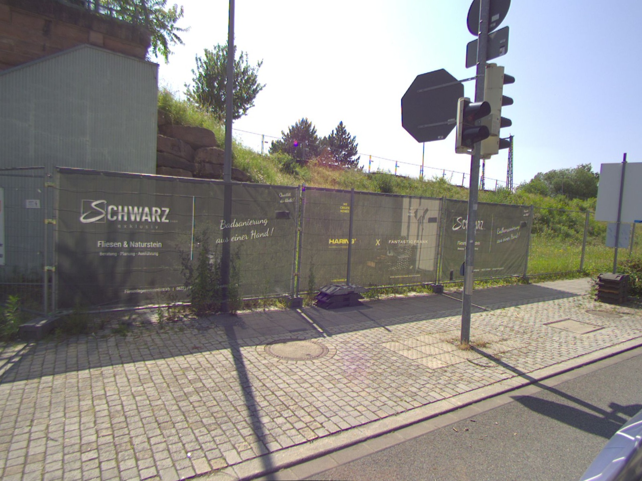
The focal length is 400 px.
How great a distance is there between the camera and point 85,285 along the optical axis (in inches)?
198

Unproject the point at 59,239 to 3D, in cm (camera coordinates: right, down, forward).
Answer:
(-325, -1, 486)

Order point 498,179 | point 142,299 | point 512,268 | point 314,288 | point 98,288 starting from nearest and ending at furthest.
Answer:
point 98,288 < point 142,299 < point 314,288 < point 512,268 < point 498,179

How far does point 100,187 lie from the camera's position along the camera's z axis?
5.05m

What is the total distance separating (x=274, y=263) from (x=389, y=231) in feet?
8.15

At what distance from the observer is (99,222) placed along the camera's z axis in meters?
5.07

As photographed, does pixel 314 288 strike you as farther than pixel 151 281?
Yes

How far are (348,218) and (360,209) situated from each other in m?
0.35

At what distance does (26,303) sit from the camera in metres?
5.52

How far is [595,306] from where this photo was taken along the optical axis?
7.66 metres

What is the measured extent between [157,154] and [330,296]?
593cm

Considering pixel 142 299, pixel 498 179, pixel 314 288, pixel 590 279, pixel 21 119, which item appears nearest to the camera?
pixel 142 299

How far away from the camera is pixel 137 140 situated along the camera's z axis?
347 inches

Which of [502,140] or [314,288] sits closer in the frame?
[502,140]

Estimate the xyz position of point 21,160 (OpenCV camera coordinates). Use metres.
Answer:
(-5.79, -1.49, 7.50)

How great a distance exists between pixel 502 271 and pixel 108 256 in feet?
28.9

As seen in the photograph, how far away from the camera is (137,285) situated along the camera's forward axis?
212 inches

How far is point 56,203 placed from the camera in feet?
15.8

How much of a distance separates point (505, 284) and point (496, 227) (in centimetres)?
141

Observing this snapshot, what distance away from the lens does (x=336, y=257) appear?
23.5ft

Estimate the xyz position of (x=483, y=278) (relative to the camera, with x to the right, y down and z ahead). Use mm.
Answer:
(3993, 891, 9913)

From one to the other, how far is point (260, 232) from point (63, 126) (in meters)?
5.07

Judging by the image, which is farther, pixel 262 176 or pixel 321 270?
pixel 262 176
